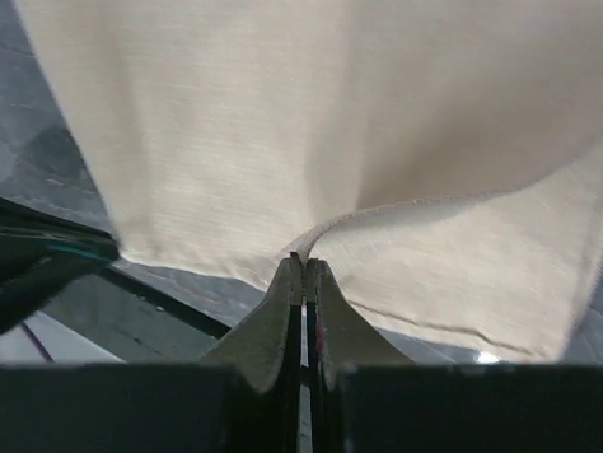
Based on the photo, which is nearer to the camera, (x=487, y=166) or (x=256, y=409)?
(x=256, y=409)

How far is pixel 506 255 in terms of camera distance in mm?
191

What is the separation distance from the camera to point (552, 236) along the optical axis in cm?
17.8

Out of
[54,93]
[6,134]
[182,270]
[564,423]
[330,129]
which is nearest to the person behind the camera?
[564,423]

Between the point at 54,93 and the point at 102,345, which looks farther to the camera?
the point at 102,345

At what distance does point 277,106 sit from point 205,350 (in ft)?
0.78

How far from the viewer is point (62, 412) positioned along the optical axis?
0.03 metres

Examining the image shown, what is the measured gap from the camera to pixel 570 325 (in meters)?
0.20

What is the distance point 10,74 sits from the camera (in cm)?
28.8

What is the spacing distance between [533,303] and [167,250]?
0.676ft

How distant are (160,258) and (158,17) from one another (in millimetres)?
150

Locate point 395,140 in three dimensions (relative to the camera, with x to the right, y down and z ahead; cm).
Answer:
(3.5, -3.3, 18.6)

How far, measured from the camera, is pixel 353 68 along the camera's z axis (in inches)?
6.93

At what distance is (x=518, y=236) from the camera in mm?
184

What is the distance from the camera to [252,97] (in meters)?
0.21

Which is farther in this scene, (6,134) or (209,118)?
(6,134)

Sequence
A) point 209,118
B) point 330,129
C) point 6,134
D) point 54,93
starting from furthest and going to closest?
point 6,134 → point 54,93 → point 209,118 → point 330,129

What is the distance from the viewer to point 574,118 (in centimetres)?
15.1

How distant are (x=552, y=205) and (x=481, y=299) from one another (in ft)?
0.18

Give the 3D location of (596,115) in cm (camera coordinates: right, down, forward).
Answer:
(9.0, -3.4, 14.7)

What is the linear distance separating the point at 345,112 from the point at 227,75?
56 mm

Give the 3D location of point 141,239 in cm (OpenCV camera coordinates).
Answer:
(-9.6, 0.8, 30.3)

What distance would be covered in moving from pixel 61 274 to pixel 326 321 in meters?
0.22
